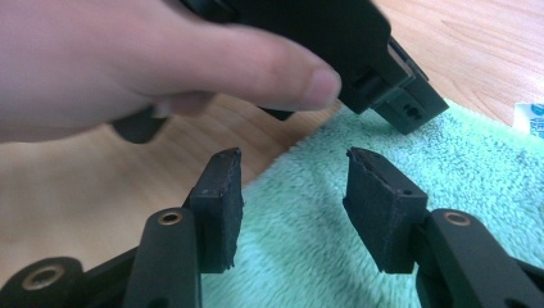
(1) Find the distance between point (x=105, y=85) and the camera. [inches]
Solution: 2.5 inches
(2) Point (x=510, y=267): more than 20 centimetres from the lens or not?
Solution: no
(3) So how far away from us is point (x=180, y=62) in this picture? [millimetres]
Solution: 62 millimetres
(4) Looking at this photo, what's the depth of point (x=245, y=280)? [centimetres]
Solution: 11.5 centimetres
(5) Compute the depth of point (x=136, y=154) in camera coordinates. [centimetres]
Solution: 15.7 centimetres
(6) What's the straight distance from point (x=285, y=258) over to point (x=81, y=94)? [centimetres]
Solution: 9.3 centimetres
